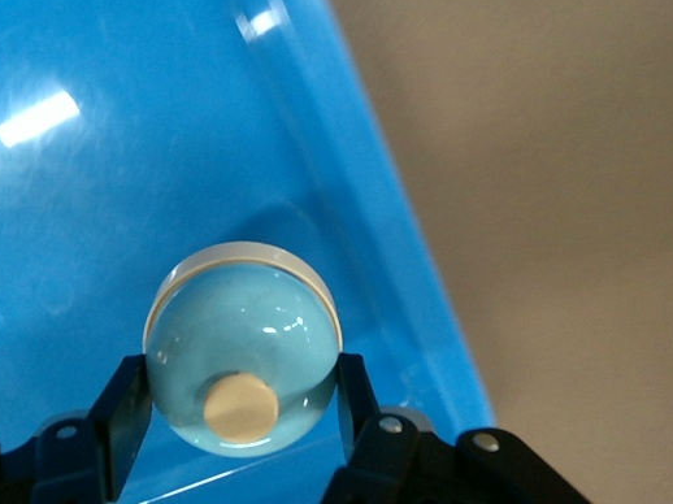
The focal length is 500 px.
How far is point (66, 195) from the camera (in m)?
0.188
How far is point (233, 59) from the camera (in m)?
0.174
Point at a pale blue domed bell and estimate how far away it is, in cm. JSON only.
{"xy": [242, 350], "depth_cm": 13.3}
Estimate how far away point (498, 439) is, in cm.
10.3
